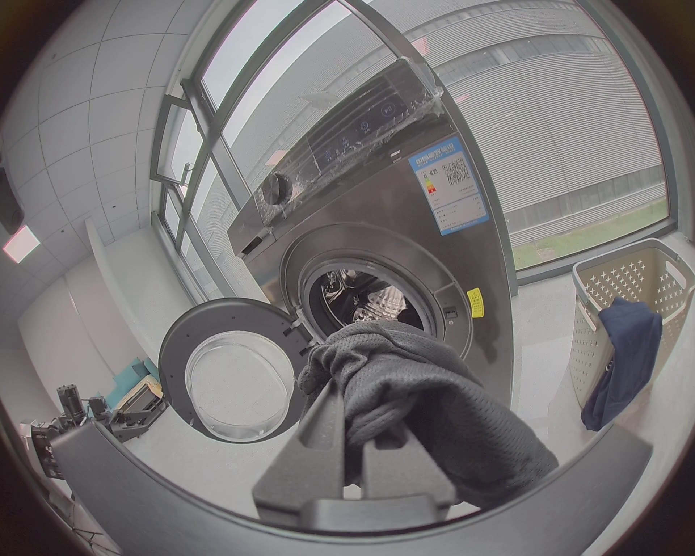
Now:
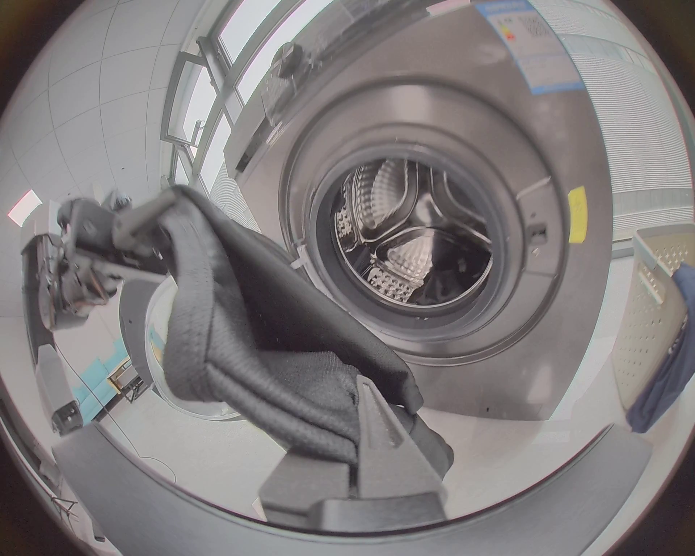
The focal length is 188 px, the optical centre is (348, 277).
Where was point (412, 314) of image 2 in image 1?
hidden
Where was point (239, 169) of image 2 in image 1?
[244, 253]
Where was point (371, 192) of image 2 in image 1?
hidden
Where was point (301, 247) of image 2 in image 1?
[299, 310]
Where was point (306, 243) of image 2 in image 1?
[302, 308]
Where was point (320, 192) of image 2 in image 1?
[310, 281]
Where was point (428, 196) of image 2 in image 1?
hidden
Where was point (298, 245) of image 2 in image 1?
[297, 309]
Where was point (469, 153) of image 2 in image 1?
[401, 270]
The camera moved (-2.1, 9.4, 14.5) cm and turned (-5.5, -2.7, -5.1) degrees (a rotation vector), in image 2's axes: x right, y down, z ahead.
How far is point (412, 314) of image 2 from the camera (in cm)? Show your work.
In image 1: hidden, so can't triangulate
Depth by eye ≈ 37.3 cm
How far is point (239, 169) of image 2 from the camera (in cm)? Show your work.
In image 1: (244, 253)
Lens distortion: too large to triangulate
Depth by eye ≈ 33.7 cm
